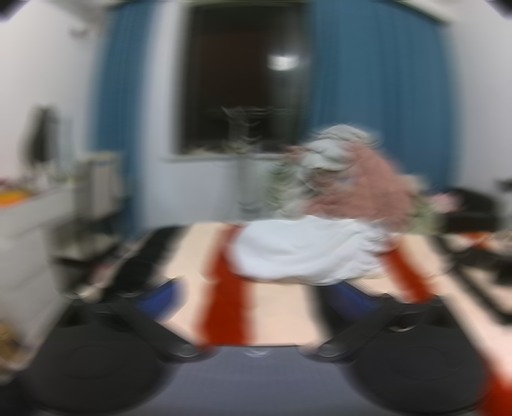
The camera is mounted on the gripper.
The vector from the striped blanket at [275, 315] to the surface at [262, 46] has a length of 1.911 m.
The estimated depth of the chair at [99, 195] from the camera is 1.044 m.
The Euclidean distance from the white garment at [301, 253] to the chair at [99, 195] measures 1.106 m.
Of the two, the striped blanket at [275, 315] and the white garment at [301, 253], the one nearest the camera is the striped blanket.
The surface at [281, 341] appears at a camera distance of 0.268 m.
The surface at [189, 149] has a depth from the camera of 1.716 m.
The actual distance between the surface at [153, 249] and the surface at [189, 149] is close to 1.418 m.
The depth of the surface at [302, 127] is 1.650 m.
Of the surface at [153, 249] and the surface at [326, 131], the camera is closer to the surface at [153, 249].
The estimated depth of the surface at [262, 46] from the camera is 1.486 m.
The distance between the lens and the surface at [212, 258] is 0.474 m.
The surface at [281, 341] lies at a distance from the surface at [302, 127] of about 1.657 m.
